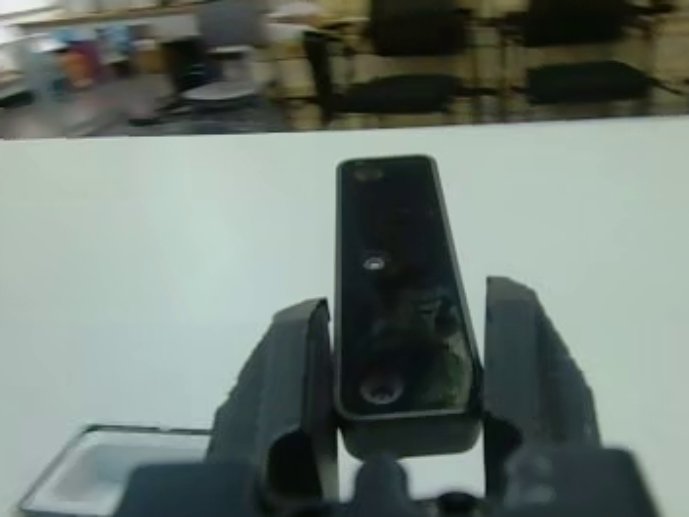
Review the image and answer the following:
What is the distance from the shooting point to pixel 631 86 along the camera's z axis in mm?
2105

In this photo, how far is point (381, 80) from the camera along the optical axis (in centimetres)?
260.2

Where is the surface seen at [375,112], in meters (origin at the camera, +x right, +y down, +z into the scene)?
(0.131, -0.589, 2.430)

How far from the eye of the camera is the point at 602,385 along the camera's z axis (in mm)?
259

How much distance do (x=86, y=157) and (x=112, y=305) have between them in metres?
0.456

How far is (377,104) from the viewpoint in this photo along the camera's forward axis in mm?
2405

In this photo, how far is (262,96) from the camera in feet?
8.830

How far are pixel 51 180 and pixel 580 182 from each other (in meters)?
0.576

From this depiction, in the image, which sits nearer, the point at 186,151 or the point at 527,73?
the point at 186,151

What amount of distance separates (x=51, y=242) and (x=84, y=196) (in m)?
0.130

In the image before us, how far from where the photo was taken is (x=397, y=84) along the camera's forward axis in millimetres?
2501

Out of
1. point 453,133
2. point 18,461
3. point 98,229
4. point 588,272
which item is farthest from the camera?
point 453,133

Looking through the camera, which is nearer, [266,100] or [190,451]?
[190,451]

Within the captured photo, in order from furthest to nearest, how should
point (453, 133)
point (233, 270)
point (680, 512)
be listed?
point (453, 133) > point (233, 270) > point (680, 512)

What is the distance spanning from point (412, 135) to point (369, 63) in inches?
85.95

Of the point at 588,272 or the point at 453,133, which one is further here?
the point at 453,133

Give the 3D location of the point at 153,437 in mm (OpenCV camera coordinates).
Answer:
(-78, 73, 238)

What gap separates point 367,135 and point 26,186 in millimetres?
393

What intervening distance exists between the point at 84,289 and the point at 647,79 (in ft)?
7.411

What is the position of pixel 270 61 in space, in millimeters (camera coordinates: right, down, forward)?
(-337, -908, 2864)

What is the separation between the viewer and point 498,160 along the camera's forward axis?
581 mm

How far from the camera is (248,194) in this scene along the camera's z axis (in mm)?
578

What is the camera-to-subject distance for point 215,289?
40.1 centimetres
